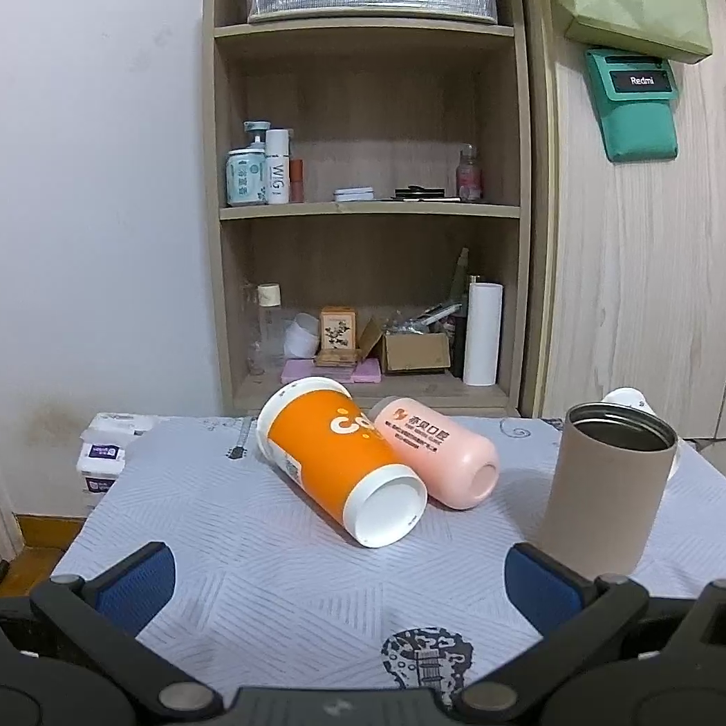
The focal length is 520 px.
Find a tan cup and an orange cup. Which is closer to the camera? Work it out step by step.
Tan cup: pixel (617, 451), depth ≈ 25.0 cm
Orange cup: pixel (314, 432), depth ≈ 36.8 cm
Comparison: 25.0 < 36.8
Answer: tan cup
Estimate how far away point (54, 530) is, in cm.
137.5
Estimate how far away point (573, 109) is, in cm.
56.2
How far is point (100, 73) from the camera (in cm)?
88.9
